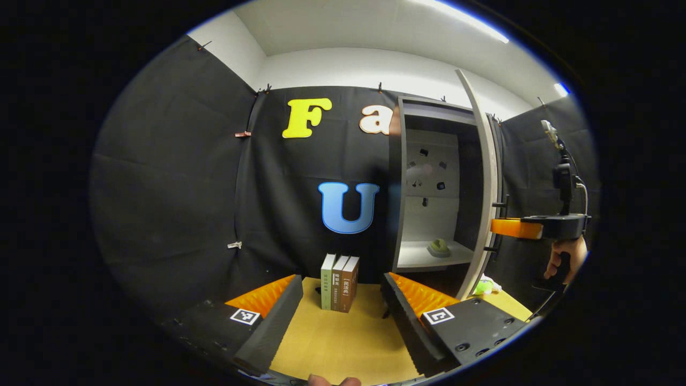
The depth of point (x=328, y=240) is 35.9 inches.
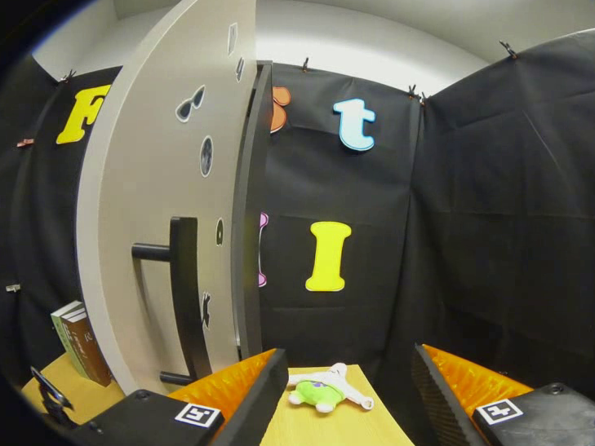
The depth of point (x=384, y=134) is 37.8 inches.
